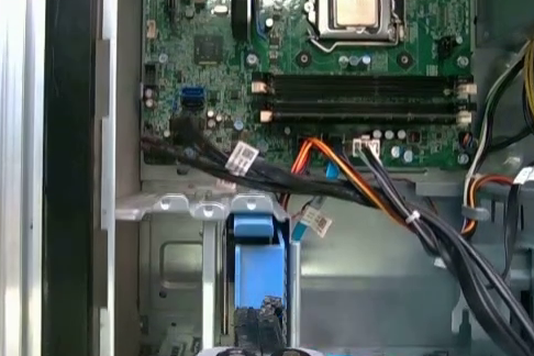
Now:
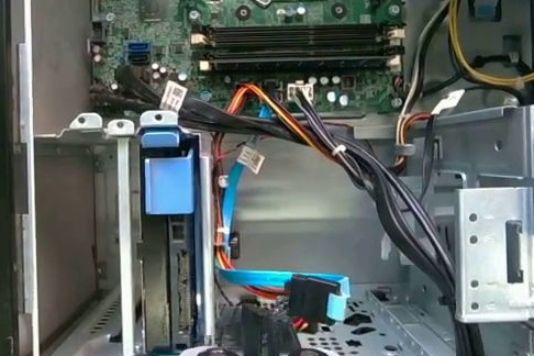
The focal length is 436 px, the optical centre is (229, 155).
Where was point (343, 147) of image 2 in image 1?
[417, 214]
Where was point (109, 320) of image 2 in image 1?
out of view
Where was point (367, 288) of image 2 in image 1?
[423, 352]
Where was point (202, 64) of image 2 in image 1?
[263, 115]
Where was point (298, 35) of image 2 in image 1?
[362, 86]
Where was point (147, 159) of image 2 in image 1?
[238, 247]
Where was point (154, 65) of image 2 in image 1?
[209, 112]
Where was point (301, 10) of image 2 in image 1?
[366, 58]
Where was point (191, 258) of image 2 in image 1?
hidden
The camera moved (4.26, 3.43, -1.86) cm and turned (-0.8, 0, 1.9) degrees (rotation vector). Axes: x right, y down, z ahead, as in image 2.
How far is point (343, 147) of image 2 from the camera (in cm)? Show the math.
In image 1: (417, 214)
Lens distortion: small
Without the rotation = (417, 214) rotated by (0.8, 0, -1.9) degrees = (418, 202)
Shift in x = 418 - 343 = 75 px
Pixels from centre = 418 - 229 = 189 px
Depth = (focal length * move right - pixels from centre * move ahead) / shift = (436 * 4.26 - 189 * (-1.86)) / 75 = (1857.36 - (-351.54)) / 75 = 2208.9 / 75 = 29.5 cm
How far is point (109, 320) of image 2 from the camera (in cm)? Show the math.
In image 1: out of view, so can't triangulate
Depth ~ 26.8 cm
